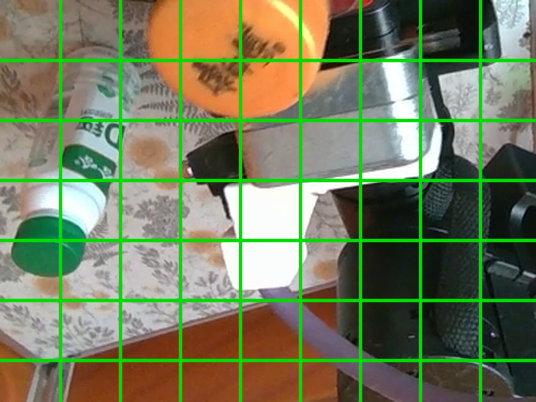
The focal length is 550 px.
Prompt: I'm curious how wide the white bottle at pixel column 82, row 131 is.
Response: 5.5 cm wide.

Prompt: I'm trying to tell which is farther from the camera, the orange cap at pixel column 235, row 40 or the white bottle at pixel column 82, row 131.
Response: The white bottle.

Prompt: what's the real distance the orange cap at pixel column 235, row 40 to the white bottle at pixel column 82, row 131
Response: It's about 32.5 cm.

